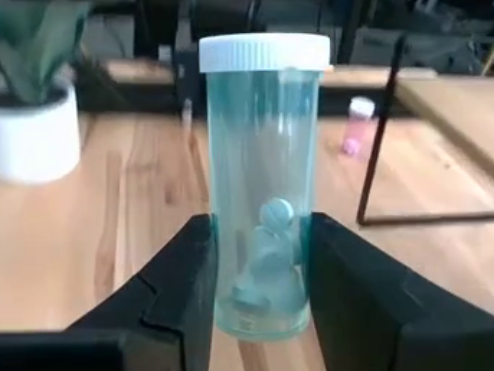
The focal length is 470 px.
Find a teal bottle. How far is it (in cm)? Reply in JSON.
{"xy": [260, 182], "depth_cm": 9.7}
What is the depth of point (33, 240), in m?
0.390
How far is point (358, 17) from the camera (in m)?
2.770
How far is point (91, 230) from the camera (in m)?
0.407
